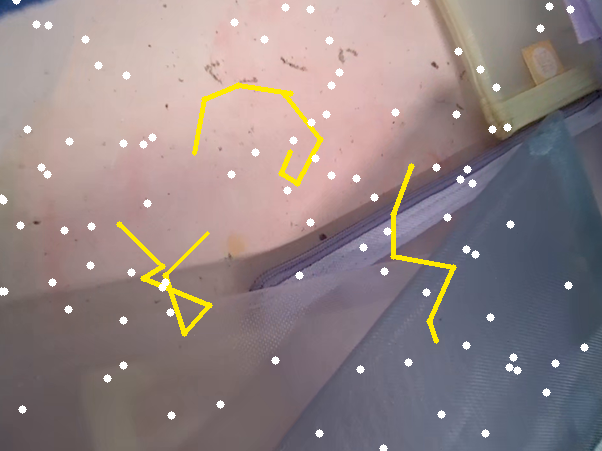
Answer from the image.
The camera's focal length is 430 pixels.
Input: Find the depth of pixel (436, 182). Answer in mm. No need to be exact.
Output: 174
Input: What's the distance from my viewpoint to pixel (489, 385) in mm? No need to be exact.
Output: 158
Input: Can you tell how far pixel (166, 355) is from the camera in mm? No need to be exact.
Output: 117
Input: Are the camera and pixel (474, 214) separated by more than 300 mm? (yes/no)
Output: no
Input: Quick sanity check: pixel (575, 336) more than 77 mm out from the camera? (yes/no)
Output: yes
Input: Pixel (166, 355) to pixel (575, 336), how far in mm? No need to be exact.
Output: 166
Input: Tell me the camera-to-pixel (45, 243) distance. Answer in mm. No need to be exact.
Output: 110
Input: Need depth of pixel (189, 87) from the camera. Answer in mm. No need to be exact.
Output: 137
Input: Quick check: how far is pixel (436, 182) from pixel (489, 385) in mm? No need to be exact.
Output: 75
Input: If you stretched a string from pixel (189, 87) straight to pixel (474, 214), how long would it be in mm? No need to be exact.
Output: 115
